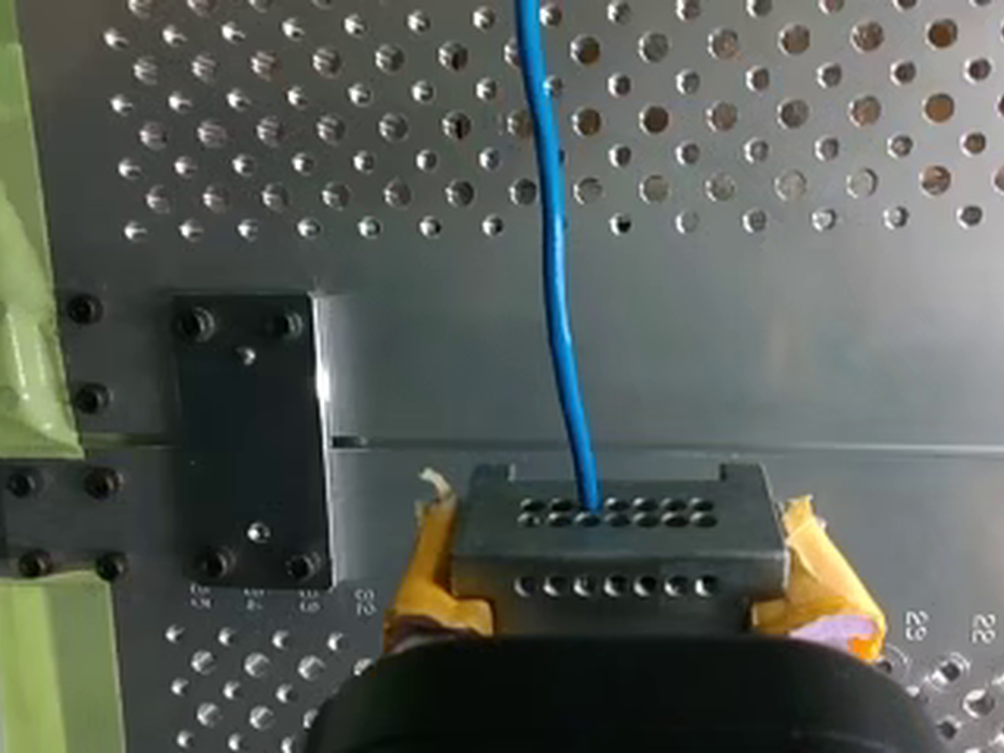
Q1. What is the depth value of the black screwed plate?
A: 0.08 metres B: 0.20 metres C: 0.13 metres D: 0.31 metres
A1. D

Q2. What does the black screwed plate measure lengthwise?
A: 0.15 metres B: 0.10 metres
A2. B

